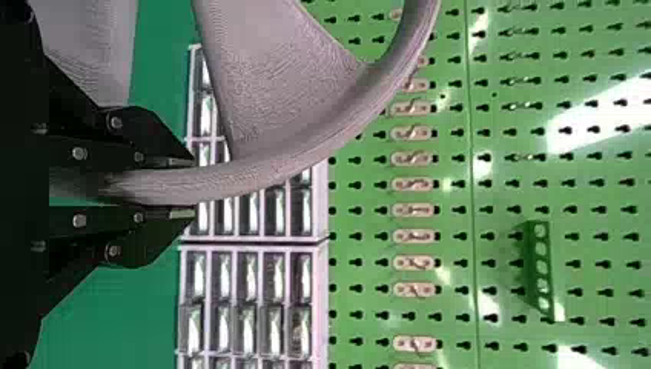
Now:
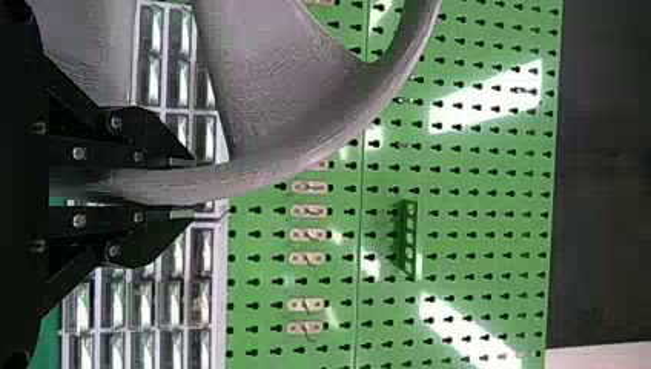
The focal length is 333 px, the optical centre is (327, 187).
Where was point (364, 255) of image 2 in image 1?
[483, 288]
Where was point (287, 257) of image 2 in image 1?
[392, 288]
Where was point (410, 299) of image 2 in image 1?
[550, 346]
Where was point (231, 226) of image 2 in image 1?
[331, 254]
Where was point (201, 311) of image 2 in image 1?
[301, 341]
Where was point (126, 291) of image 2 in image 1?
[231, 315]
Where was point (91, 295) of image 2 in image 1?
[201, 318]
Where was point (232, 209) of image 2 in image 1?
[332, 236]
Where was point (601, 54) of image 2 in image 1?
out of view
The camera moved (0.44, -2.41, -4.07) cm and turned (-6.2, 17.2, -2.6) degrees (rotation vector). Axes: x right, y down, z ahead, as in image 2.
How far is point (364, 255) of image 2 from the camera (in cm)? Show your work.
Match in image 1: (483, 288)
Lens distortion: small
With the camera's turn undone = (483, 288) rotated by (6.2, -17.2, 2.6) degrees = (367, 247)
Disparity in y = 247 - 255 = -8 px, too small to triangulate
Depth: about 71.9 cm
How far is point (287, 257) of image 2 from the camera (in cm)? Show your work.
Match in image 1: (392, 288)
Lens distortion: small
With the camera's turn undone = (392, 288) rotated by (6.2, -17.2, 2.6) degrees = (287, 249)
Disparity in y = 249 - 257 = -8 px, too small to triangulate
Depth: about 68.9 cm
